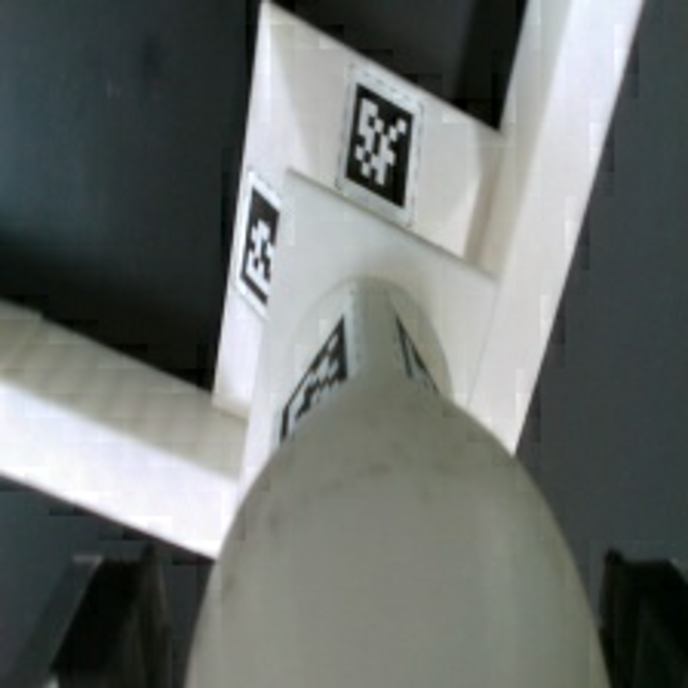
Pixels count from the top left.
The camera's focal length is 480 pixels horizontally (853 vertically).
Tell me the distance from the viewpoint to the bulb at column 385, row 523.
About 55 mm from the camera.
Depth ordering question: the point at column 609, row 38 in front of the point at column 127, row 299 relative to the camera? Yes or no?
Yes
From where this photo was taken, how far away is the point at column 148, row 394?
Looks like 181 mm.
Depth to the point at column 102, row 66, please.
About 166 mm.
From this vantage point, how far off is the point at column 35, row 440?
I'd say 161 mm.
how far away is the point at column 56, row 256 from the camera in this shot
Somewhere near 180 mm.
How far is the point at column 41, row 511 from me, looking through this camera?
The depth is 204 mm.
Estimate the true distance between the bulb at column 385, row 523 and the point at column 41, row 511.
That's roughly 202 mm.
